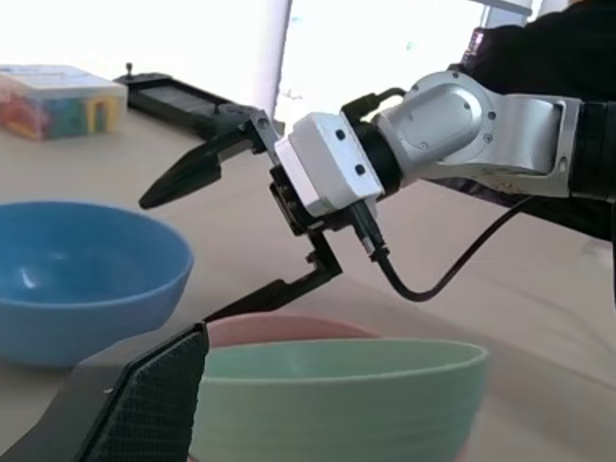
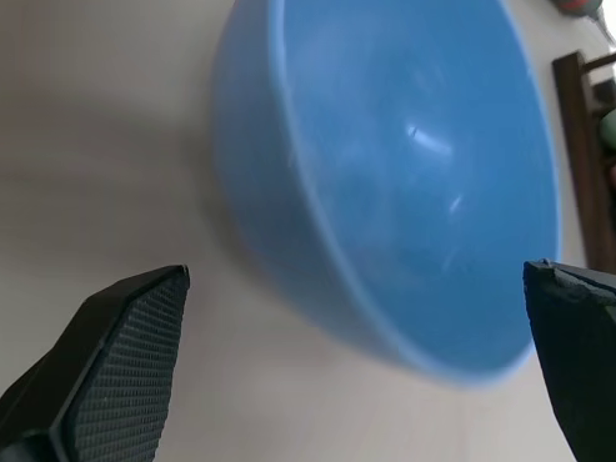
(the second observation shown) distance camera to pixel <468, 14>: 17.5cm
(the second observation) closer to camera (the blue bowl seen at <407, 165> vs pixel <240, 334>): pixel <240, 334>
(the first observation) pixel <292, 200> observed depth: 35.9cm
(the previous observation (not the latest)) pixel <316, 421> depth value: 18.8cm
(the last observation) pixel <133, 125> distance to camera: 12.6cm
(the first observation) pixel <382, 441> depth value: 19.4cm
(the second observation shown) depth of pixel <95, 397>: 6.2cm
